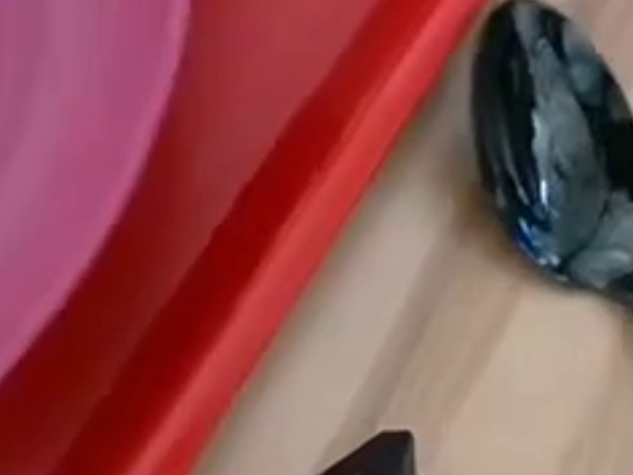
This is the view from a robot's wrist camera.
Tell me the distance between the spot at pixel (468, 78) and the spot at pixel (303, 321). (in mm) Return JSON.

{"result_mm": 69}

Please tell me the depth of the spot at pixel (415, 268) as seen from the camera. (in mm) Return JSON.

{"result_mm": 187}

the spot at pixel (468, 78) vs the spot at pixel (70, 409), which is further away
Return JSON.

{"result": "spot at pixel (468, 78)"}

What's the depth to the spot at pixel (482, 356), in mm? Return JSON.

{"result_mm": 182}

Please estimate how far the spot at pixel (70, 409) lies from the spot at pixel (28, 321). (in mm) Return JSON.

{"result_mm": 36}

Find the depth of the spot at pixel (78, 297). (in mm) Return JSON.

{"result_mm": 178}

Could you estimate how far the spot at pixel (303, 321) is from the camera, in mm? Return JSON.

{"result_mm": 181}

